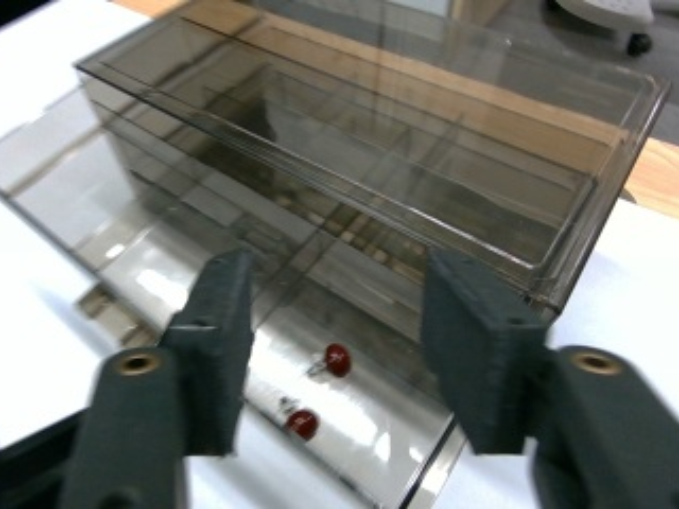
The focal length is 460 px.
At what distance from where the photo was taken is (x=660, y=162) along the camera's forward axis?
1.141 feet

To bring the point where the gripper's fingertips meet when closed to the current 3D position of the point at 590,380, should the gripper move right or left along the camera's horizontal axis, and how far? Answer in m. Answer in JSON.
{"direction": "right", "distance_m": 0.035}

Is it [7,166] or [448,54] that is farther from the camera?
[448,54]

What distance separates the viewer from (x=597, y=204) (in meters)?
0.156

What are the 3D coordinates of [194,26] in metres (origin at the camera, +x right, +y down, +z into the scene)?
(-0.080, -0.126, 0.246)

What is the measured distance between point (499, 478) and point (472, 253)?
121mm

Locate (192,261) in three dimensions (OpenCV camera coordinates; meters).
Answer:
(-0.089, 0.004, 0.272)

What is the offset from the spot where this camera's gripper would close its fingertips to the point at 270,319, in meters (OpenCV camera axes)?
(-0.036, 0.029, 0.137)

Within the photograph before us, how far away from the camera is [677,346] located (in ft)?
0.796

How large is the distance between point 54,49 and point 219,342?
18.99 inches

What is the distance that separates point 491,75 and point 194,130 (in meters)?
0.139

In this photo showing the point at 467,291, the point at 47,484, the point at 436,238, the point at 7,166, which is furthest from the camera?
the point at 7,166

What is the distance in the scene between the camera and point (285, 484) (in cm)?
20.1

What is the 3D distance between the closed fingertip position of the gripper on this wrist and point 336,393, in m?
0.129

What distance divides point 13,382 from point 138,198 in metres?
0.132

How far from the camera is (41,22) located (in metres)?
0.453

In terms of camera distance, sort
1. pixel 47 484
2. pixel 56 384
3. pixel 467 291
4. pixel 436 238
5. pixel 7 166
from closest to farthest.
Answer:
pixel 47 484 → pixel 467 291 → pixel 436 238 → pixel 7 166 → pixel 56 384

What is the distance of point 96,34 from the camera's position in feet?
1.425

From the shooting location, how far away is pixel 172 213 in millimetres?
275

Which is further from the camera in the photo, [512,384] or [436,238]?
[436,238]

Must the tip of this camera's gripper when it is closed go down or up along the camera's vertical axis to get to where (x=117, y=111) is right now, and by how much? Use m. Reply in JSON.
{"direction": "up", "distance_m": 0.076}

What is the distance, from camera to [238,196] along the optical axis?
0.206 metres

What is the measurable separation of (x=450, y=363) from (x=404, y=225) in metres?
0.065

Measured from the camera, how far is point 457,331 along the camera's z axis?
86 millimetres

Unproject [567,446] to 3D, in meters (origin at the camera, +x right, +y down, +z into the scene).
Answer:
(0.030, 0.026, 0.064)

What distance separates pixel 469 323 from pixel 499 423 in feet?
0.054

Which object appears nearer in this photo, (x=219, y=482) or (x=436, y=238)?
(x=436, y=238)
